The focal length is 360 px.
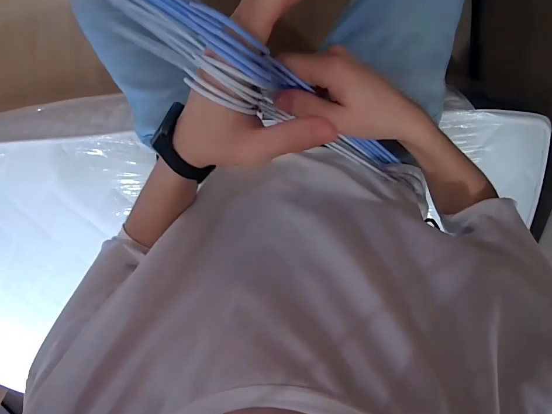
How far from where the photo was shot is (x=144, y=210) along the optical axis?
1.112 feet

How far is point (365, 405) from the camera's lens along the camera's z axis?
0.182m

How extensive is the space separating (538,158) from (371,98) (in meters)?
0.518

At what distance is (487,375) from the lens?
18.6 centimetres

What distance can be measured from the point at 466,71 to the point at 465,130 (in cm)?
58.8

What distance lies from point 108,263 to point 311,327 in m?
0.201

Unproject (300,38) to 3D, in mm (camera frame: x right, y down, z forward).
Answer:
(77, -488, 969)

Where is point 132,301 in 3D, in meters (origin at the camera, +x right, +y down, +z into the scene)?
(-0.114, 0.078, 0.267)

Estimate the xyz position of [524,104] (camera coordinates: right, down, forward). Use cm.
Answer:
(61.7, -23.7, 70.5)

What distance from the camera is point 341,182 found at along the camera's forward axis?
415 millimetres

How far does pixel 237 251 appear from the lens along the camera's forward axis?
1.035 feet

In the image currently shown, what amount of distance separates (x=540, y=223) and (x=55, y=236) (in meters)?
1.044

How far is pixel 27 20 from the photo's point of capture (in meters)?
0.830

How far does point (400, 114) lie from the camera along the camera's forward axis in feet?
0.950

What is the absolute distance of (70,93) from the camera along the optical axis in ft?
3.069

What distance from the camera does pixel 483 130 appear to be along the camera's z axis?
544 millimetres

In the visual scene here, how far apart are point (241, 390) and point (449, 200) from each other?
30.7 cm

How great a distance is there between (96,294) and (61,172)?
1.432ft
